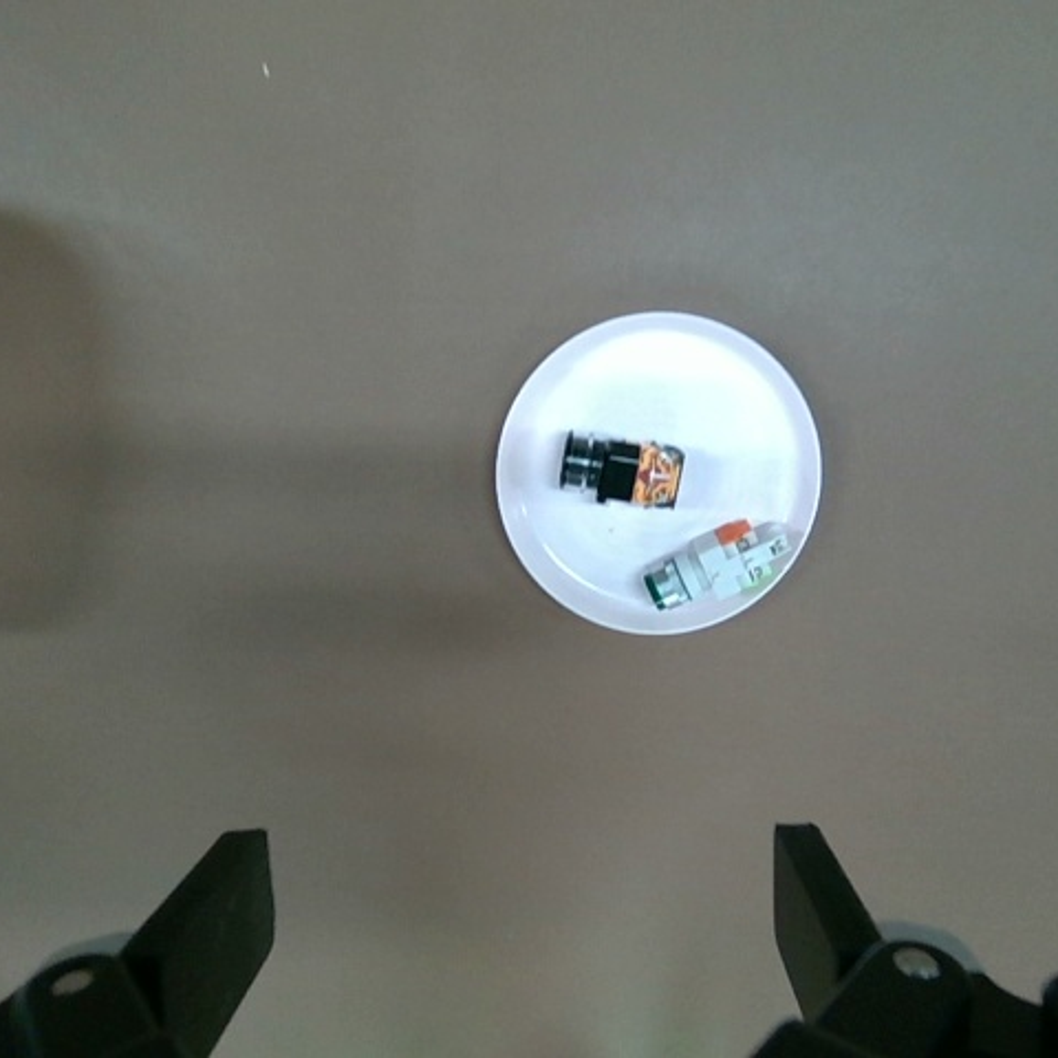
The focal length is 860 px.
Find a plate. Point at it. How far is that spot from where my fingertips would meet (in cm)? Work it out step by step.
Where the fingertips would meet: at (522, 843), depth ≈ 16.4 cm
Plate: at (677, 380), depth ≈ 48.6 cm
Ahead = object depth - fingertip depth = 48.6 - 16.4 = 32.2 cm
Right of the fingertips ≈ 6.7 cm
Down from the fingertips ≈ -14.6 cm
Total distance = √(ahead² + right² + down²) = √(32.2² + 6.7² + (-14.6)²) = 36.0 cm
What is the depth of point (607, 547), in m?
0.512
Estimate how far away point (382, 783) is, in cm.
55.1
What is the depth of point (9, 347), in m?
0.500
